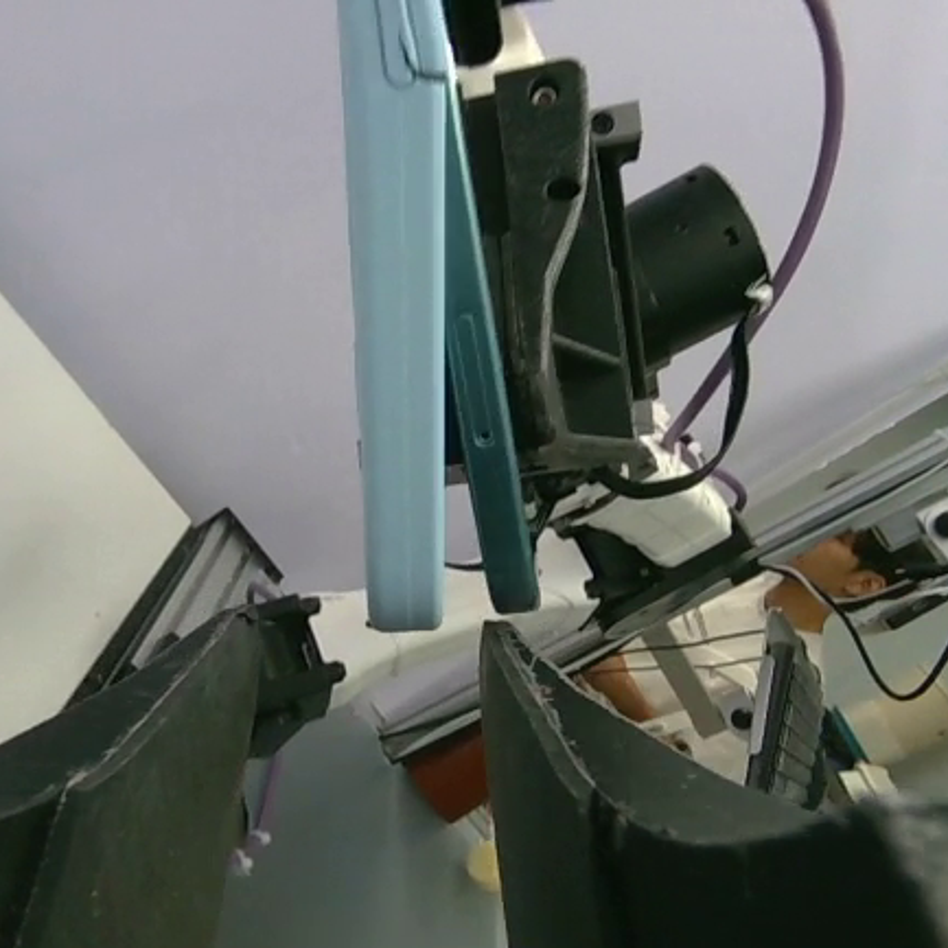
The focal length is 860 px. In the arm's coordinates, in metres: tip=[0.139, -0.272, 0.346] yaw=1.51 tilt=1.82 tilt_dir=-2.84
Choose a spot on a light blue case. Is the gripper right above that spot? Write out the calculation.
Light blue case: pixel (395, 60)
Where the gripper would land: (364, 634)
Gap right in the image ≈ -0.068 m (as if seen from straight overhead; perspective puts the point's pixel right of the landing spot)
Gap up in the image ≈ -0.005 m (as if seen from straight overhead; perspective puts the point's pixel above the landing spot)
Image right, in the arm's axes = (cos(yaw), sin(yaw)) = (cos(1.51), sin(1.51)) = (0.061, 0.998)
Image up, in the arm's axes = (-sin(yaw), cos(yaw)) = (-0.998, 0.061)
Move = gap right * image right + gap up * image up = -0.068 * (0.061, 0.998) + (-0.005) * (-0.998, 0.061) = (0.001, -0.068) m
Goal = tip + move = (0.139, -0.272) + (0.001, -0.068) = (0.140, -0.340) m
Distance to move = sqrt(0.001^2 + (-0.068)^2) = 0.068 m
Lined up (within 0.02 m)? 0.068 >= 0.02, so no
